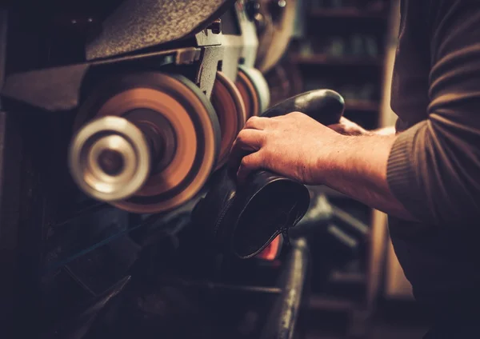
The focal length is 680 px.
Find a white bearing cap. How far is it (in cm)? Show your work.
Position in the image: (110, 159)
Edge pixels: (102, 117), (117, 200)
Apparent size = √((117 − 102)² + (200 − 117)²) = 84 px
True size ≈ 9.3 cm
Distance = focal length × true size / apparent size = 680 × 9.3 / 84 = 75.3 cm
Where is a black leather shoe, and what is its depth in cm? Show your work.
Position in the image: (261, 190)
Edge pixels: (219, 248), (333, 91)
Apparent size = √((333 − 219)² + (248 − 91)²) = 194 px
True size ≈ 26.7 cm
Distance = focal length × true size / apparent size = 680 × 26.7 / 194 = 93.6 cm
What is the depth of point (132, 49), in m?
0.838
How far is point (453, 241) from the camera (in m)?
0.930
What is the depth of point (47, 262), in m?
0.887
